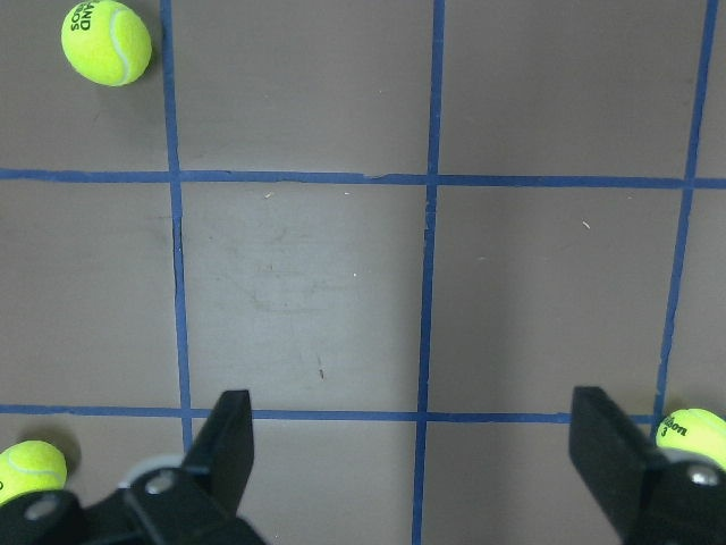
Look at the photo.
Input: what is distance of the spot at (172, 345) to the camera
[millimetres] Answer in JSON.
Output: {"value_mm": 525}
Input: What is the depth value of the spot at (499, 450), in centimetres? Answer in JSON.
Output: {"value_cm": 54.9}
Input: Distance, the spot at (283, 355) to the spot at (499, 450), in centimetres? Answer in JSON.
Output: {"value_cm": 24.3}
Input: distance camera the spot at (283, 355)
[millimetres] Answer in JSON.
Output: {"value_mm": 528}
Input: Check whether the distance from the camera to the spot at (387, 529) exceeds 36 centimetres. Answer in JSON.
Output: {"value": true}
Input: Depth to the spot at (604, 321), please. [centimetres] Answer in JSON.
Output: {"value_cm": 52.1}
